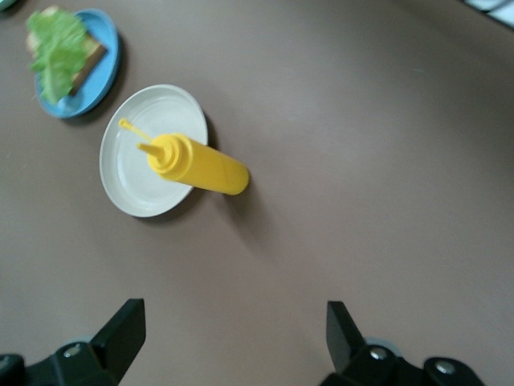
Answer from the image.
### I want to know how far the lettuce at (x=59, y=32) is from the camera. (in centimeters) Tell me briefly.
Somewhere near 52.4 centimetres.

### Any idea how wide the yellow mustard bottle at (x=179, y=158) is (centimeters)? Tell me briefly.
Maybe 4.2 centimetres.

### Measure the blue plate at (x=97, y=84) to the cream-white plate at (x=161, y=108), straight line. (in centimeters) Answer in a sentence.
I get 16.6 centimetres.

